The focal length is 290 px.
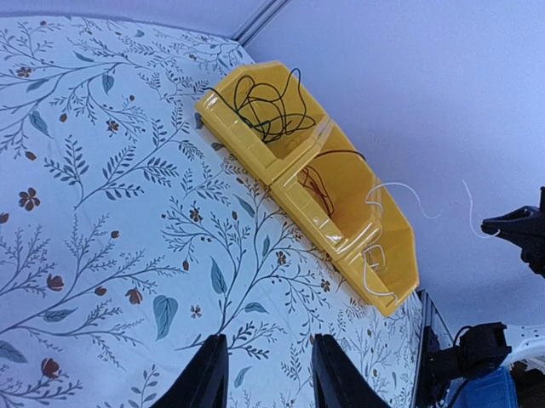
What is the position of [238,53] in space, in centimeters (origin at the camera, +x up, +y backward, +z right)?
(29.2, -52.4, -6.1)

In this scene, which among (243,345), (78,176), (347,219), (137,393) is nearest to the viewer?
(137,393)

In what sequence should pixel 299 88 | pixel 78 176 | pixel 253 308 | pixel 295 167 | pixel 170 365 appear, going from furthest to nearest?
pixel 299 88 > pixel 295 167 > pixel 253 308 > pixel 78 176 > pixel 170 365

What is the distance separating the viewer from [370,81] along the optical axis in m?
0.526

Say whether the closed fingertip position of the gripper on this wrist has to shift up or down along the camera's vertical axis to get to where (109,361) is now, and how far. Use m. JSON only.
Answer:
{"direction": "down", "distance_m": 0.048}

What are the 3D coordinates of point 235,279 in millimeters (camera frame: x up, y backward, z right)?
(-70, -249, -30)

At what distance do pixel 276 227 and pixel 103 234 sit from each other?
19.2 centimetres

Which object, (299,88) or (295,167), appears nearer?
(295,167)

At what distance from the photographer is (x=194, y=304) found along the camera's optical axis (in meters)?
0.207

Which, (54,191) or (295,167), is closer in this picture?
(54,191)

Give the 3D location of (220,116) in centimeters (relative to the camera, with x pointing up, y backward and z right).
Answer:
(8.9, -29.4, -5.2)

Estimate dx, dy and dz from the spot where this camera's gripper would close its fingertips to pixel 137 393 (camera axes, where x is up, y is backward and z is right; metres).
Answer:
(-0.069, -0.047, -0.083)

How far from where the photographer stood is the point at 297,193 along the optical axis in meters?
0.318

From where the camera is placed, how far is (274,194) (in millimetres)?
328

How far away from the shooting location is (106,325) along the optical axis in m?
0.152

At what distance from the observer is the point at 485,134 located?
17.74 inches

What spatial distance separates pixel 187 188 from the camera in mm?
263

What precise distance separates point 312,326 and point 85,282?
221 millimetres

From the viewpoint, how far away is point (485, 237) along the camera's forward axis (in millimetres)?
507

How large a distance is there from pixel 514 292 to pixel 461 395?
11.03 inches

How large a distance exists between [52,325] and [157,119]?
0.719 feet

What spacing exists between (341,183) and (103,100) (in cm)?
35.1

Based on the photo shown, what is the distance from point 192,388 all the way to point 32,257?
0.491 feet

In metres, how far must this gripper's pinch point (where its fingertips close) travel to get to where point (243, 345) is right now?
0.143

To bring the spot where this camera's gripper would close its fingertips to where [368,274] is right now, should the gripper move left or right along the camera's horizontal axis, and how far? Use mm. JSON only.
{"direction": "right", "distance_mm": 122}

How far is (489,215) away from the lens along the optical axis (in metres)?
0.491

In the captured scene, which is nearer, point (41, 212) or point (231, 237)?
point (41, 212)
